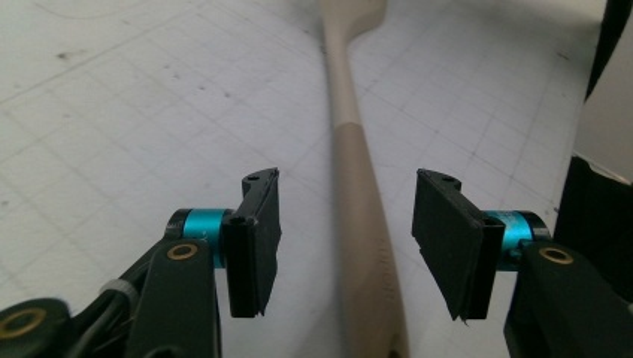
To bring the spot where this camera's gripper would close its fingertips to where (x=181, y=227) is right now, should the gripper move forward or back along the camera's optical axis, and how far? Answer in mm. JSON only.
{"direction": "back", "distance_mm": 36}

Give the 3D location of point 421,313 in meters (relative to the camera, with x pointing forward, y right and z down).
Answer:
(0.131, 0.043, 0.055)

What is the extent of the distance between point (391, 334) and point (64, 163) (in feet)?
0.494

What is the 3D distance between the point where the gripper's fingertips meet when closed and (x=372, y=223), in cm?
3.1

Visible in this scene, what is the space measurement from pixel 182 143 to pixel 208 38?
3.25 inches

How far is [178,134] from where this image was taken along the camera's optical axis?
0.158 meters

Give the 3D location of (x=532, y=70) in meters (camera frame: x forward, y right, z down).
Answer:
(0.239, 0.160, -0.081)

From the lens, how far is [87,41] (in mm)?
182

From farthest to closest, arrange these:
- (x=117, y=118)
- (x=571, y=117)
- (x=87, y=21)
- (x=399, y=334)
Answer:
(x=571, y=117), (x=87, y=21), (x=117, y=118), (x=399, y=334)

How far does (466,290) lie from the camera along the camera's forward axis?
0.073 metres

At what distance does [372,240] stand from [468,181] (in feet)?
0.241

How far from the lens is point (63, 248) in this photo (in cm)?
12.2

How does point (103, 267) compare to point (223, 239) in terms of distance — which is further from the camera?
point (103, 267)

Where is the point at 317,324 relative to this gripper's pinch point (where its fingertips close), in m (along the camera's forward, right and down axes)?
(0.009, -0.009, 0.048)

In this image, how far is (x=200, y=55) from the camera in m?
0.190

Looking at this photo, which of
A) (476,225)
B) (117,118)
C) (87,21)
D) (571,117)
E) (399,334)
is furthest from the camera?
(571,117)

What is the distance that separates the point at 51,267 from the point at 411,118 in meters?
0.183

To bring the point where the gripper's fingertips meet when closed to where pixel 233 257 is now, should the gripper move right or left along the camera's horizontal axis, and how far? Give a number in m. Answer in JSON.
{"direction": "left", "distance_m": 0.028}

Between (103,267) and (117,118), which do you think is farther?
(117,118)

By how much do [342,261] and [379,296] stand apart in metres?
0.021

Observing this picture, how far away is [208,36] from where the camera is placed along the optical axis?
0.200 m

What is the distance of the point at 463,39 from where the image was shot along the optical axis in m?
0.246

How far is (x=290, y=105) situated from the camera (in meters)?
0.180

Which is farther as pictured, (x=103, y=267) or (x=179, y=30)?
(x=179, y=30)

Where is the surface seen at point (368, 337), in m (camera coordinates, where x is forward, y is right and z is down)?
(0.106, 0.017, 0.052)

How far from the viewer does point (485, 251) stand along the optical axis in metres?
0.070
